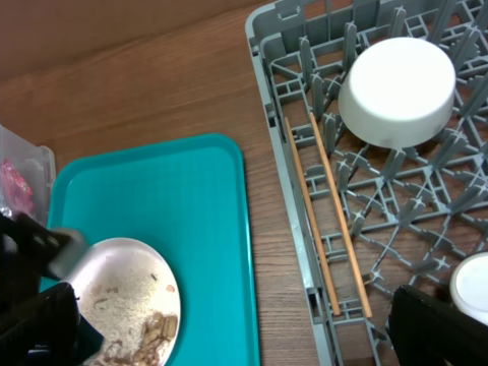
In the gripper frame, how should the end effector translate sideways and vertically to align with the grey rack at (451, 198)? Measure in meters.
0.236 meters to the right, 0.093 meters down
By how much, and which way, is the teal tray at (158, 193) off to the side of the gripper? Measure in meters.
0.109 meters to the left
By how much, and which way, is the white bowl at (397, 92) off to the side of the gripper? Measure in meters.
0.161 meters to the right
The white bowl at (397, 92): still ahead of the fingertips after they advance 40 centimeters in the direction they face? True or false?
false
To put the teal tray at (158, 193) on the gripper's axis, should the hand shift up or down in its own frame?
down
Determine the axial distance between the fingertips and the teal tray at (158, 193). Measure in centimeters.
34.9 centimeters
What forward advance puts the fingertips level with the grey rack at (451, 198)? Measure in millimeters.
246 millimeters
